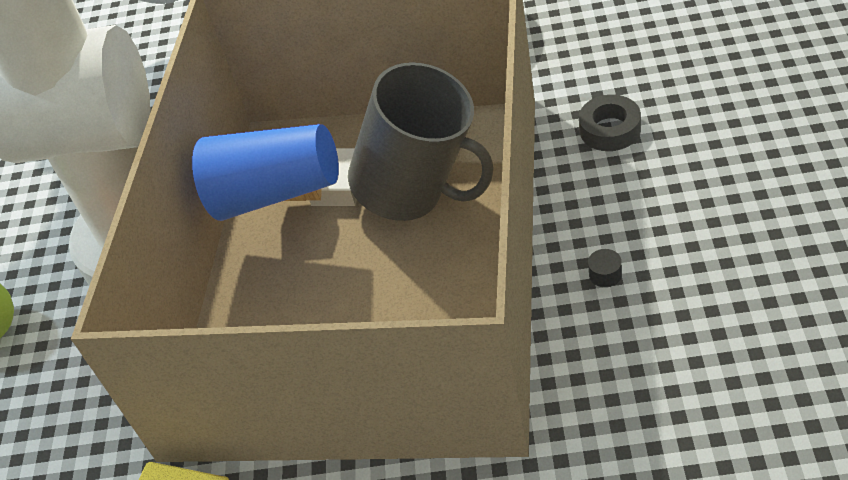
Camera-to-mug at (404, 160) range in inches? Digits only. 36.1
Tell me the distance between the camera and the cup at (262, 168). In inches, please. Digits only. 35.8
Depth estimate for the spot at (466, 74), please. In inches, please. Digits only. 41.6
